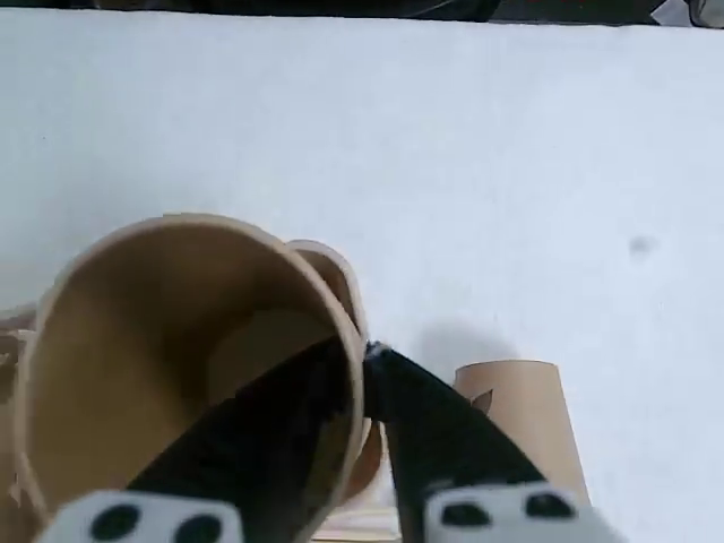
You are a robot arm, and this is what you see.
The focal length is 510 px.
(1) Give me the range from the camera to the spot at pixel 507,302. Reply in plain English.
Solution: Around 29.8cm.
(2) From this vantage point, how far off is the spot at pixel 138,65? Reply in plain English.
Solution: The depth is 33.8cm.
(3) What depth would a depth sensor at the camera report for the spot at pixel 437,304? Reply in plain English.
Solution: Its depth is about 29.9cm.
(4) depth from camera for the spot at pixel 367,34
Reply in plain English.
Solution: I'd estimate 33.9cm.
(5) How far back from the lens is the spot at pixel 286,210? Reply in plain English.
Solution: 31.3cm from the camera.
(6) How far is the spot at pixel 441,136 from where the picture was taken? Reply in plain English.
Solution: I'd say 32.2cm.
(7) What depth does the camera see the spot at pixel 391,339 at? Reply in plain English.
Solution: About 29.4cm.
